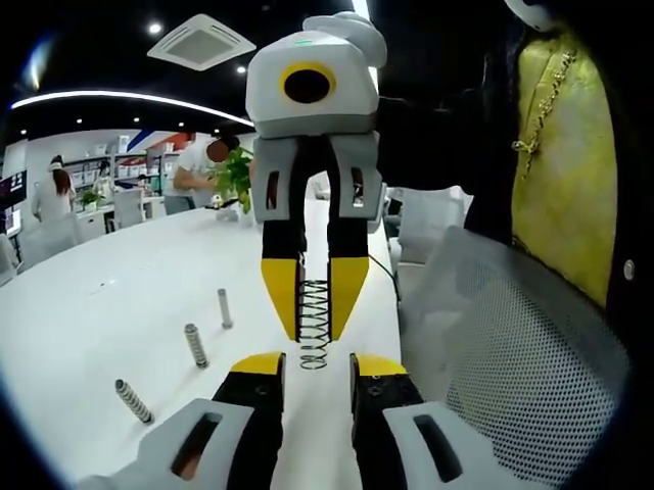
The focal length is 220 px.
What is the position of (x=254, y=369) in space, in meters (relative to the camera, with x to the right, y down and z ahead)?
(-0.029, 0.051, 0.082)

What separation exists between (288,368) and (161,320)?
0.211 metres

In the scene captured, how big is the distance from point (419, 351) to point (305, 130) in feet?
0.914

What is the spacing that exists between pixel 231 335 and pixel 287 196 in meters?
0.219

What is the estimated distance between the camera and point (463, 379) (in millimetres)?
157

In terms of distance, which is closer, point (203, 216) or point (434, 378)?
point (434, 378)

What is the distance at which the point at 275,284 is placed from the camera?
0.374 feet

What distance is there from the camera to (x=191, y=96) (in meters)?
2.870

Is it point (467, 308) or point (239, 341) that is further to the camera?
point (239, 341)

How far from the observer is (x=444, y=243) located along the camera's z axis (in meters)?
0.303

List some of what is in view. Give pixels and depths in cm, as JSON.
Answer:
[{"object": "bare pin", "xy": [223, 307], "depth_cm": 25.7}]

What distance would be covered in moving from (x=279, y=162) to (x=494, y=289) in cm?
24.7

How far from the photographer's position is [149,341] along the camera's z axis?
0.203 m

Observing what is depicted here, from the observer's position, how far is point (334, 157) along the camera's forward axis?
4.99 inches

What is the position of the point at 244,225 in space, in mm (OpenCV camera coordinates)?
(-317, -117, 840)

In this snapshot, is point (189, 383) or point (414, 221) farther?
point (414, 221)

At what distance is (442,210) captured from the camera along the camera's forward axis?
128.2 cm

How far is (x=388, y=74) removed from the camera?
2.393 m
